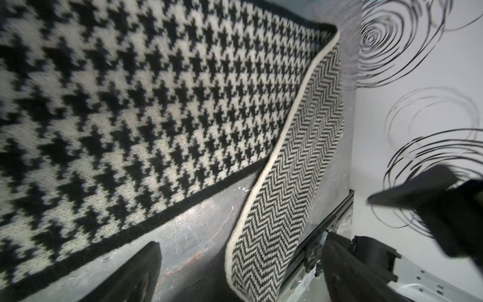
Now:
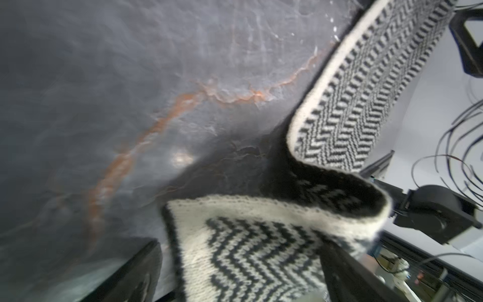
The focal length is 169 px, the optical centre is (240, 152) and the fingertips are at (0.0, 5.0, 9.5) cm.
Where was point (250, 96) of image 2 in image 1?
[192, 258]
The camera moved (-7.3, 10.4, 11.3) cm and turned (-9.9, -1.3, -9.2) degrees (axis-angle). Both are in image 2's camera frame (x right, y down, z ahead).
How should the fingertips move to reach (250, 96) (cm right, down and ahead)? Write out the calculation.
Match in image 1: (192, 258)
Lens distortion: small, but non-square pixels can throw off triangulation
Estimated depth ≈ 10.5 cm
Right of the camera ≈ 0.7 cm
Down from the camera ≈ -3.2 cm
Offset = (right, down, depth) - fingertips = (0.7, -3.2, 10.5) - (0.0, 5.0, 9.5) = (0.7, -8.2, 1.0) cm
If I closed now, would that point be between the fingertips? no
